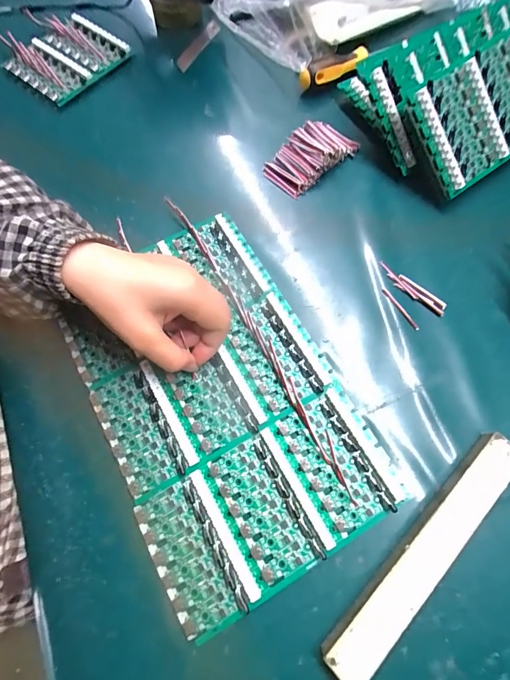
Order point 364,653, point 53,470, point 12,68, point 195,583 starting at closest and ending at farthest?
point 364,653, point 195,583, point 53,470, point 12,68

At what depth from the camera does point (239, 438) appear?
28.9 centimetres

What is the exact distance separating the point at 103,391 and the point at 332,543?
0.717ft

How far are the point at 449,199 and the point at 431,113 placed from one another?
0.08 metres

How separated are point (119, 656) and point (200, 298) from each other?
25.4 centimetres

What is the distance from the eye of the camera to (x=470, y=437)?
0.955 feet

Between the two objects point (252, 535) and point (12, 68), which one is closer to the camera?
point (252, 535)

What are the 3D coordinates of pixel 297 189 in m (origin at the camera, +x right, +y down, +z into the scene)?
(0.045, -0.157, 0.371)

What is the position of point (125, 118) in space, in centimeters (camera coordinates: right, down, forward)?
(-16.3, -27.8, 44.5)

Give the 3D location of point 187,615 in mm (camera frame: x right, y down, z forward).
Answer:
(-48, 194, 250)

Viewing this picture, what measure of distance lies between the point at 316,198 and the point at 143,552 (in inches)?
14.08

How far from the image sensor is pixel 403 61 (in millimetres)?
329

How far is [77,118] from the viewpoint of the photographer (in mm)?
438

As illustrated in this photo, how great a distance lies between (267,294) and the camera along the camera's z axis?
0.33 m

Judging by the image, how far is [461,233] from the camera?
335 millimetres

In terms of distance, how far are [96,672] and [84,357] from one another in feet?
0.74

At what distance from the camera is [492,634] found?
0.24m

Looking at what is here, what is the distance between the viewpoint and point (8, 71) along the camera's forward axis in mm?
421

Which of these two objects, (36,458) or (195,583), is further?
(36,458)

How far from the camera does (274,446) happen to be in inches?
11.18

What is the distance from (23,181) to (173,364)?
0.19 metres

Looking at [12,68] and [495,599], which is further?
[12,68]

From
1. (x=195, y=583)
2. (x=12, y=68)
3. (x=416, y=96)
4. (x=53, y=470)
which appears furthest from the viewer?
(x=12, y=68)
